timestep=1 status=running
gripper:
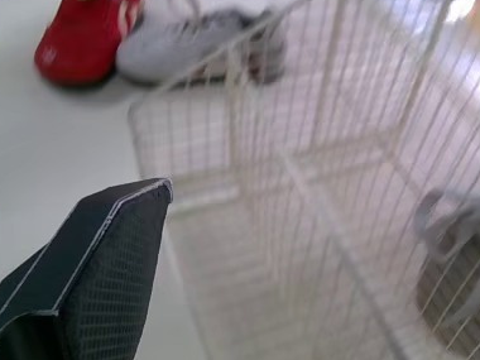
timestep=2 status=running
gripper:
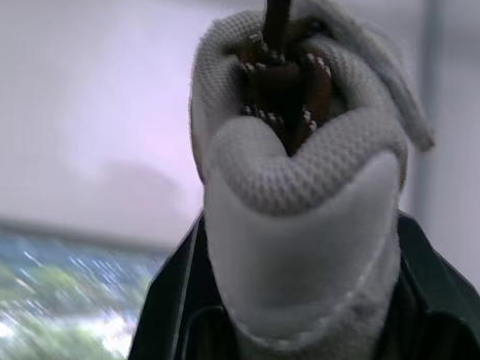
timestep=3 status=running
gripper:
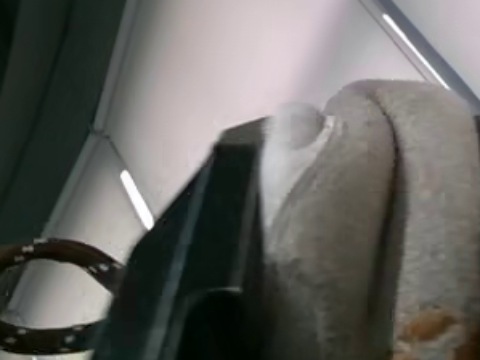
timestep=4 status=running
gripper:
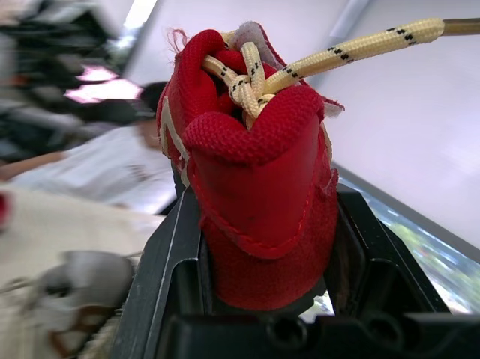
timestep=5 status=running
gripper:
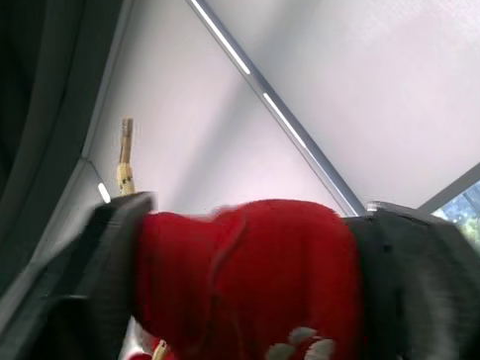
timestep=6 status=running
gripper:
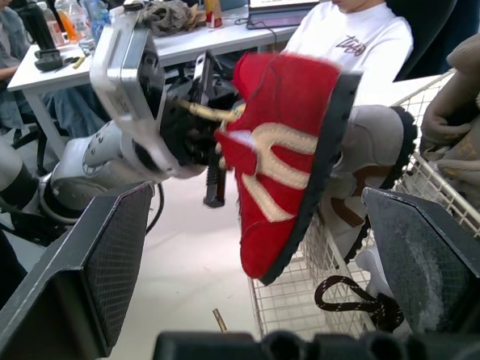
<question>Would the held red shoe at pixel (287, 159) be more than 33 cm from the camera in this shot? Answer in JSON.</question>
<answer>{"result": false}</answer>
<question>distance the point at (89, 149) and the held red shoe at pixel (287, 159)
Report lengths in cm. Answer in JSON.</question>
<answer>{"result_cm": 19.8}</answer>
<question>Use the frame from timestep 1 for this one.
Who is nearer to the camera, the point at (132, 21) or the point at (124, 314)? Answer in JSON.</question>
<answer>{"result": "point at (124, 314)"}</answer>
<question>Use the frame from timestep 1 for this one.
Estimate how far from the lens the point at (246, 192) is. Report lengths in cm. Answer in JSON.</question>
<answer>{"result_cm": 39.9}</answer>
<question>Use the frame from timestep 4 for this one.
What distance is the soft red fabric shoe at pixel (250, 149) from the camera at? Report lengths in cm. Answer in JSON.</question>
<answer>{"result_cm": 5.5}</answer>
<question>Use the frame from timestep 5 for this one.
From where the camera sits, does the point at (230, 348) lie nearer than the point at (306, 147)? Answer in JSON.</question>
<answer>{"result": true}</answer>
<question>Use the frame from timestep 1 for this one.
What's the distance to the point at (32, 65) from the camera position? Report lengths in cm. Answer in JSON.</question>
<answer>{"result_cm": 51.5}</answer>
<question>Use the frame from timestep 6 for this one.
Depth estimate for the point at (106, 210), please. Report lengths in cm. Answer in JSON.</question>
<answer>{"result_cm": 7.3}</answer>
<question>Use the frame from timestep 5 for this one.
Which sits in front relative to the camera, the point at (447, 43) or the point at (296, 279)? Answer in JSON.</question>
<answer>{"result": "point at (296, 279)"}</answer>
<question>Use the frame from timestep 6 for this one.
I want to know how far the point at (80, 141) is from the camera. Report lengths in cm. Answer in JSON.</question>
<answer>{"result_cm": 30.0}</answer>
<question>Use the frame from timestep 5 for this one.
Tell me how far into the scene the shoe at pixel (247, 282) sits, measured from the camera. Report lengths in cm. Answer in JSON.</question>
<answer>{"result_cm": 8.0}</answer>
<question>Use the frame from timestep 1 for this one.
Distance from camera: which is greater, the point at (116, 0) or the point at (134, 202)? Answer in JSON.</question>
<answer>{"result": "point at (116, 0)"}</answer>
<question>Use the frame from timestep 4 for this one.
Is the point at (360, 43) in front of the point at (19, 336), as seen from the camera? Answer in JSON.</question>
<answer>{"result": true}</answer>
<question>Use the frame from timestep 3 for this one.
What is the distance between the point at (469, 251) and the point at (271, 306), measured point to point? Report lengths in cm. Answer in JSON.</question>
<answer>{"result_cm": 2.1}</answer>
